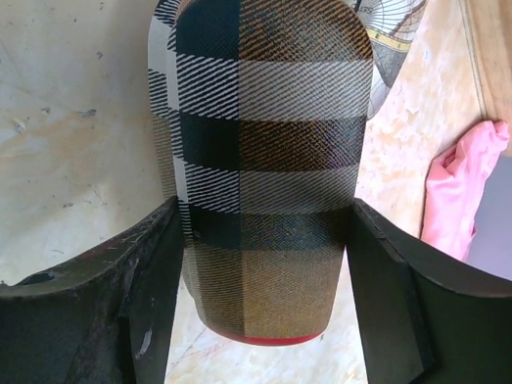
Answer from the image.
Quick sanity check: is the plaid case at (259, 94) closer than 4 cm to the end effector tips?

no

